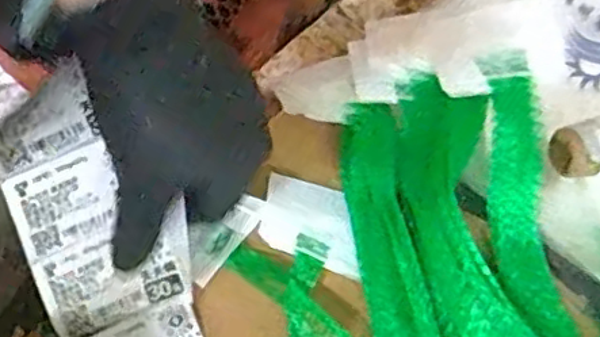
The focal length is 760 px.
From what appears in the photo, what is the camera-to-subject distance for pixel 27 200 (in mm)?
298

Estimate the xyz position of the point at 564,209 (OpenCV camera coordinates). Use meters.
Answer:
(0.123, 0.020, 0.378)

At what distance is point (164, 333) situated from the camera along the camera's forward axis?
342 millimetres

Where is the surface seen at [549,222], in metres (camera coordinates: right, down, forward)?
(0.118, 0.027, 0.383)

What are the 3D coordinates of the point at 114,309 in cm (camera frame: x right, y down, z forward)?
(-8.3, 6.3, 33.2)

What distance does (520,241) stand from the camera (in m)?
0.369

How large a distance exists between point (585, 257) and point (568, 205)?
2.7 cm

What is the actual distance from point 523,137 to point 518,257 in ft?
0.184

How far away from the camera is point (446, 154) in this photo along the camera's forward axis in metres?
0.352

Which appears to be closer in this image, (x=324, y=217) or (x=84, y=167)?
(x=84, y=167)

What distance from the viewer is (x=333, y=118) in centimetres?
36.2

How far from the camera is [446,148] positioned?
13.97 inches

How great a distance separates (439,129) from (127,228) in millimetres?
148

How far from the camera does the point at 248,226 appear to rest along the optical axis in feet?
1.193

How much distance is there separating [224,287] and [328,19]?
0.519 ft

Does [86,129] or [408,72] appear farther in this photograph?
[408,72]

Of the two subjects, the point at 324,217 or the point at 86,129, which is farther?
the point at 324,217

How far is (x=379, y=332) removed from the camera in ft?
1.120

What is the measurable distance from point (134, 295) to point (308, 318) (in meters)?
0.078

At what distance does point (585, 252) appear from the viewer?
0.379m

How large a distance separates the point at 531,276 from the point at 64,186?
8.56 inches
